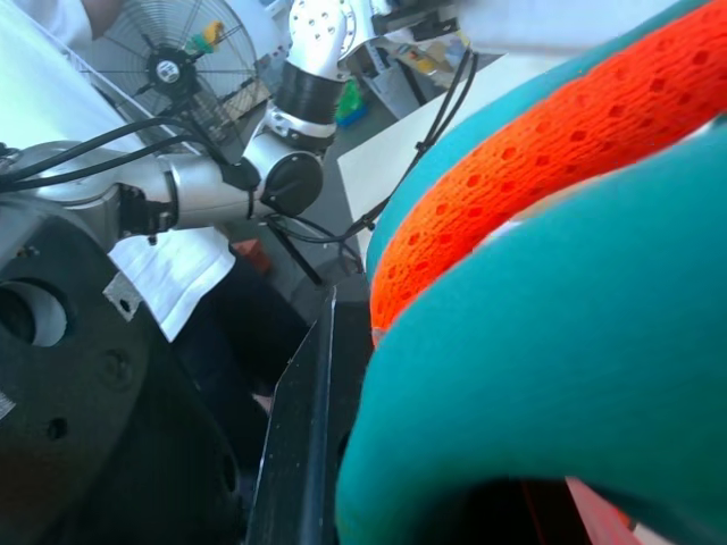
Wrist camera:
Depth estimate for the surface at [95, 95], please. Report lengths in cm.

Roughly 49.3 cm from the viewpoint.

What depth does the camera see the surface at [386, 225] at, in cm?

It's 6.7 cm away.

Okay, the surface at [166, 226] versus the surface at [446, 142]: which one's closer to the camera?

The surface at [446, 142], by the look of it.

